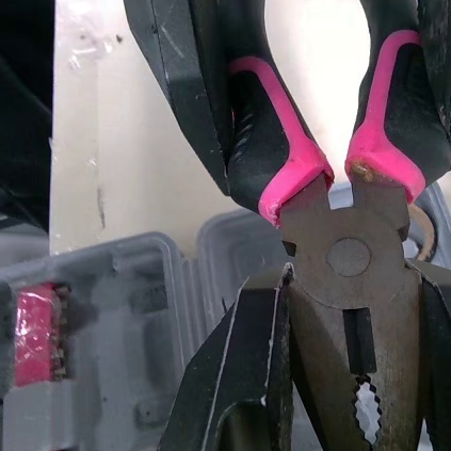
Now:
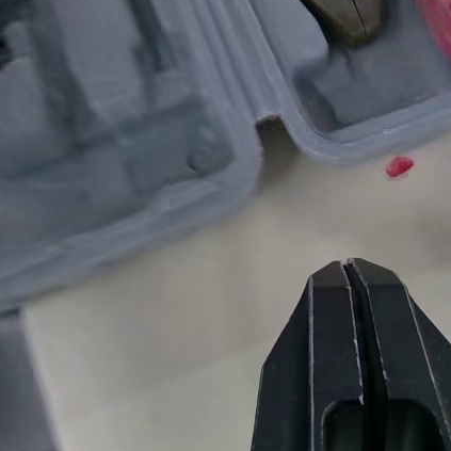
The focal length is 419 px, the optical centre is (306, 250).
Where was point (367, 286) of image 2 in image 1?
on the gripper
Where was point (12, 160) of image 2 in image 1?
out of view
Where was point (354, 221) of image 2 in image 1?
out of view
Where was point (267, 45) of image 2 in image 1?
out of view
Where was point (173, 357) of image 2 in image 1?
out of view
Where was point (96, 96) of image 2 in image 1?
out of view
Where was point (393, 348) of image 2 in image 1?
on the gripper
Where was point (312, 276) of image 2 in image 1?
on the gripper
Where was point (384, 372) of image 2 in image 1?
on the gripper
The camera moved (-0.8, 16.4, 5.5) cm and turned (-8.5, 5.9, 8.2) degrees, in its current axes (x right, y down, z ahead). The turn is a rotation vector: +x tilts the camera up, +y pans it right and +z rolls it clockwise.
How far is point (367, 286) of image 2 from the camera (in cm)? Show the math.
In image 1: it moves with the camera, so can't triangulate
Estimated depth ≈ 7.6 cm
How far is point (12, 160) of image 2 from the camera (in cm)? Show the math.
In image 1: out of view, so can't triangulate
Estimated depth ≈ 11.7 cm
